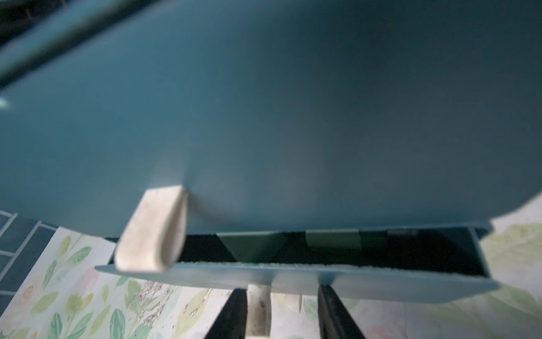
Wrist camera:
Compute the depth of point (28, 290) in camera coordinates.

about 14.7 inches

If I drew a straight line from point (44, 294) to point (492, 293), how long would it be?

about 23.5 inches

Give me the range from the camera to point (245, 310).

about 3.5 inches

need distance point (182, 147) to point (464, 300)

about 9.0 inches

Point (44, 294) — depth?

about 13.9 inches

Point (41, 193) and point (492, 293): which is further from the camera?

point (492, 293)

